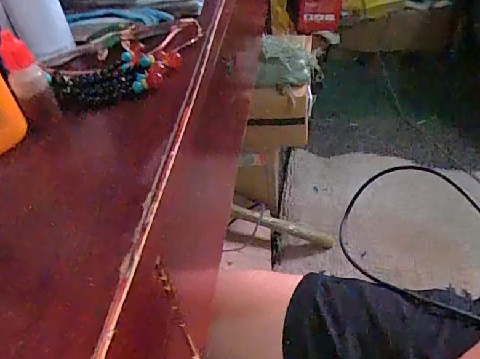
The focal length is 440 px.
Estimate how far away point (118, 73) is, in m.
0.307
